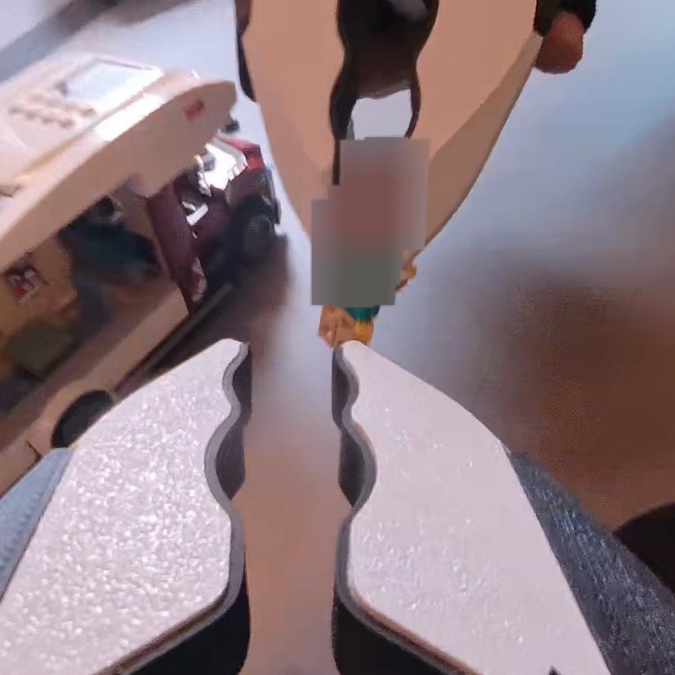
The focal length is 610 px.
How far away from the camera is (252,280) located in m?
0.25

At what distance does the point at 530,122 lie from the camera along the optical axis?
1.045 ft

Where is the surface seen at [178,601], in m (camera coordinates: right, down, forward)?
(-0.019, 0.031, 0.068)

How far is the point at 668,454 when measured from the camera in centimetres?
18.8

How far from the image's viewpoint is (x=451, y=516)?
83 millimetres

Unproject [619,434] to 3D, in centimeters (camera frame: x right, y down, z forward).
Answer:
(8.6, 3.1, 19.4)

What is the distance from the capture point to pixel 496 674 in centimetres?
6.3

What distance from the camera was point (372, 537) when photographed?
78mm

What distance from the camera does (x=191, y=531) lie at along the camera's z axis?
77 millimetres

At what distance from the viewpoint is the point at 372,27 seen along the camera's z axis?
204 mm

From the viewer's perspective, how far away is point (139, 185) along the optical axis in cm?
18.7

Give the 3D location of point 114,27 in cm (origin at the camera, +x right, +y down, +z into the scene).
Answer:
(-16.3, -21.9, 44.8)
